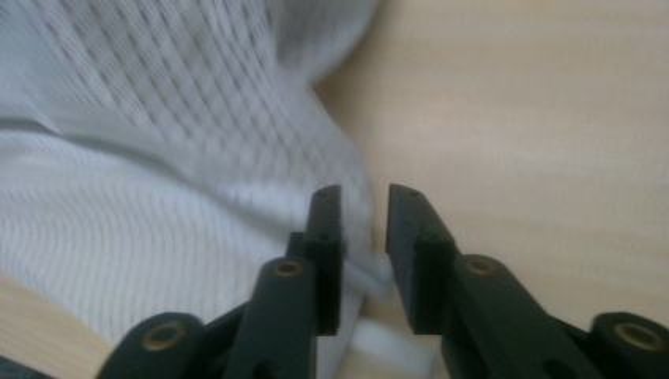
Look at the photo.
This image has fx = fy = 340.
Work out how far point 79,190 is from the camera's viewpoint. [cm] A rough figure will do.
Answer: about 19 cm
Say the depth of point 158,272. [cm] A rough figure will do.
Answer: about 18 cm
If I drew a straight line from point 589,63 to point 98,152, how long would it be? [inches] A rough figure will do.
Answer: about 9 in
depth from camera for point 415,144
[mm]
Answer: about 151 mm
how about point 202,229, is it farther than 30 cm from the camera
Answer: nope
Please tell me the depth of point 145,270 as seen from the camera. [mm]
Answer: about 179 mm
